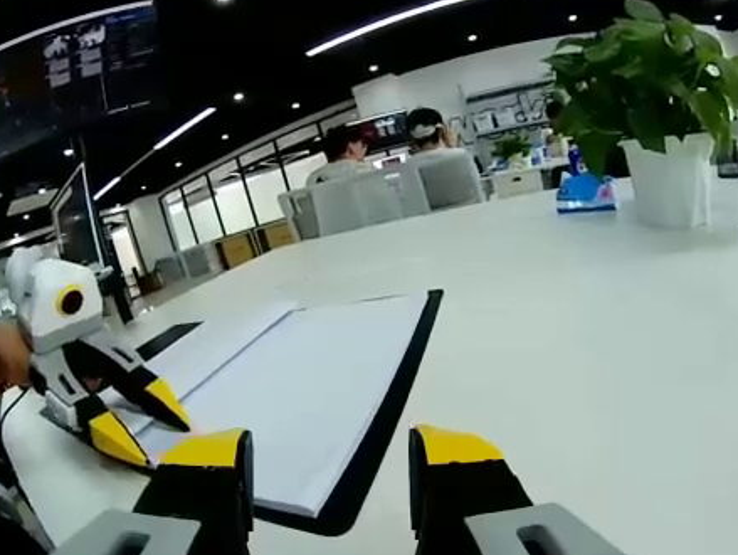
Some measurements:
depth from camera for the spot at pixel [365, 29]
The camera is 3023 mm from the spot at pixel [365, 29].
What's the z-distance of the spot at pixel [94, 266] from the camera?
About 595 mm from the camera.
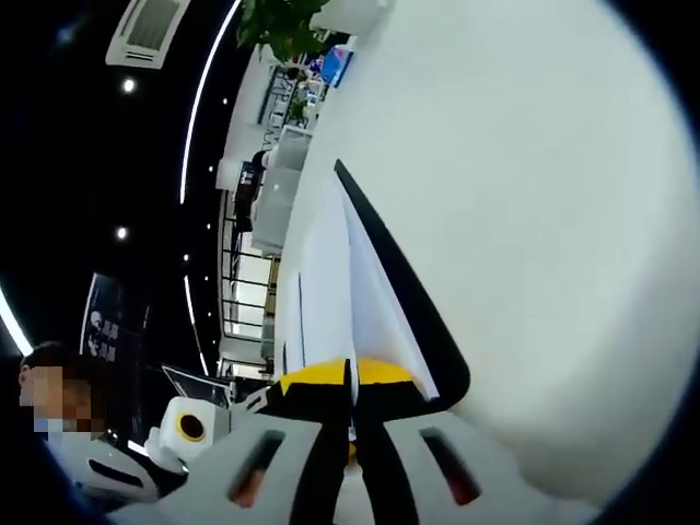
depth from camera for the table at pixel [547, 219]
The camera is 46 mm from the table at pixel [547, 219].
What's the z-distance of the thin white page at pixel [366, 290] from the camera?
About 147 mm from the camera.
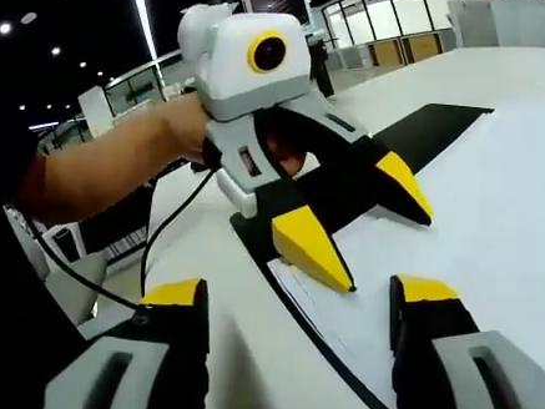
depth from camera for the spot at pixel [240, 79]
The camera is 142 mm from the spot at pixel [240, 79].
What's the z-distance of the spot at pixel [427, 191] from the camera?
About 167 mm from the camera.
